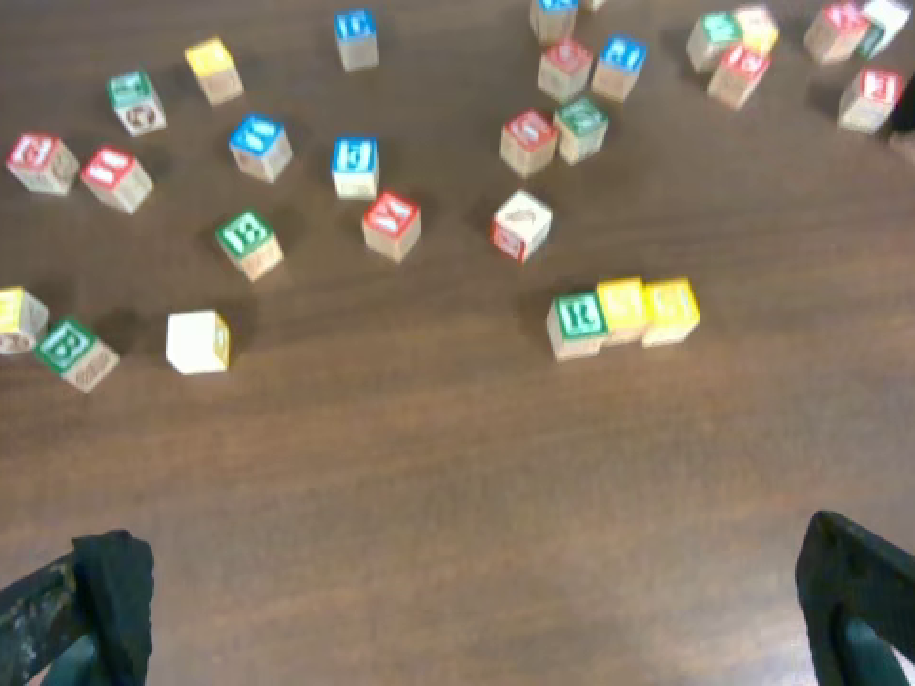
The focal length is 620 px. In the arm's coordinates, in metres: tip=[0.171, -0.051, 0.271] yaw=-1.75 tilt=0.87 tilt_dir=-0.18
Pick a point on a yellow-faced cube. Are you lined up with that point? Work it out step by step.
Yellow-faced cube: at (673, 315)
Going straight down, the gripper lands at: (449, 602)
Error right in the picture ≈ 0.141 m
Error up in the picture ≈ 0.171 m
Picture right, in the arm's axes = (cos(yaw), sin(yaw)) = (cos(-1.75), sin(-1.75)) = (-0.178, -0.984)
Picture up, in the arm's axes = (-sin(yaw), cos(yaw)) = (0.984, -0.178)
Move = error right * picture right + error up * picture up = 0.141 * (-0.178, -0.984) + 0.171 * (0.984, -0.178) = (0.143, -0.169) m
Goal = tip + move = (0.171, -0.051) + (0.143, -0.169) = (0.314, -0.220) m
Length of the move = sqrt(0.143^2 + (-0.169)^2) = 0.221 m
Lined up (within 0.02 m)? 0.221 >= 0.02, so no
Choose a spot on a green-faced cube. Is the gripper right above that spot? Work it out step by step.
Green-faced cube: at (71, 351)
Going straight down, the gripper lands at: (449, 602)
Error right in the picture ≈ -0.238 m
Error up in the picture ≈ 0.139 m
Picture right, in the arm's axes = (cos(yaw), sin(yaw)) = (cos(-1.75), sin(-1.75)) = (-0.178, -0.984)
Picture up, in the arm's axes = (-sin(yaw), cos(yaw)) = (0.984, -0.178)
Move = error right * picture right + error up * picture up = -0.238 * (-0.178, -0.984) + 0.139 * (0.984, -0.178) = (0.179, 0.209) m
Goal = tip + move = (0.171, -0.051) + (0.179, 0.209) = (0.350, 0.158) m
Length of the move = sqrt(0.179^2 + 0.209^2) = 0.275 m
Lined up (within 0.02 m)? 0.275 >= 0.02, so no
